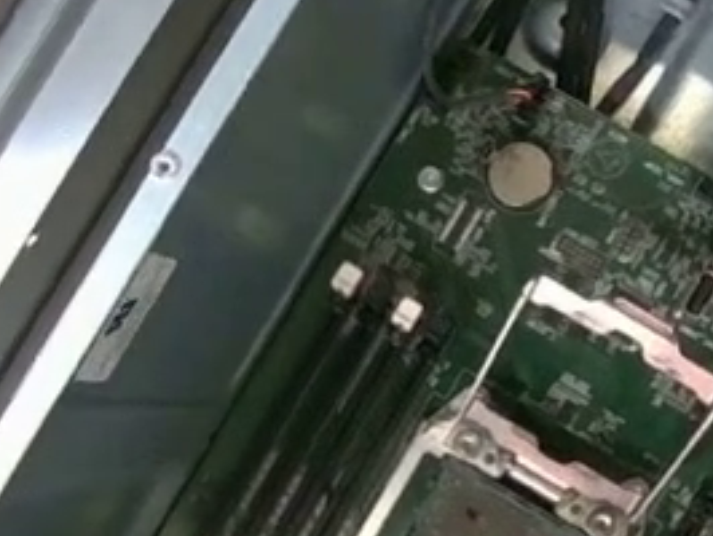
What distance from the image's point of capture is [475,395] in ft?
1.037

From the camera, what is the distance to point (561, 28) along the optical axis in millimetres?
346

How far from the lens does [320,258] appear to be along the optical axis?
1.092 ft

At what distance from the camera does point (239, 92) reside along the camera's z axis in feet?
0.616

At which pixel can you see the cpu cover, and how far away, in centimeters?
[604, 373], 31.6 centimeters

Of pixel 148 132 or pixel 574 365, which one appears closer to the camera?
pixel 148 132

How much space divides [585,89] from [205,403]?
15.3 cm

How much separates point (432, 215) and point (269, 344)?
0.209ft

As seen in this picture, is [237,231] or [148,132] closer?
[148,132]

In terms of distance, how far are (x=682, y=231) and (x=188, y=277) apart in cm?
15.5

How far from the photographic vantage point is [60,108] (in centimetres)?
37.7

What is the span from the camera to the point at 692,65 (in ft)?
1.109

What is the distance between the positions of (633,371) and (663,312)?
0.020m

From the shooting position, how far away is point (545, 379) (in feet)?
1.046

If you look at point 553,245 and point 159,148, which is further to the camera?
point 553,245

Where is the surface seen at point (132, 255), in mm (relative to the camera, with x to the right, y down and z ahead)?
(-37, -2, 187)

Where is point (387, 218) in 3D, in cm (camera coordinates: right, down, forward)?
(1.0, -1.5, 33.3)

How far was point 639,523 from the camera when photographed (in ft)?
0.998
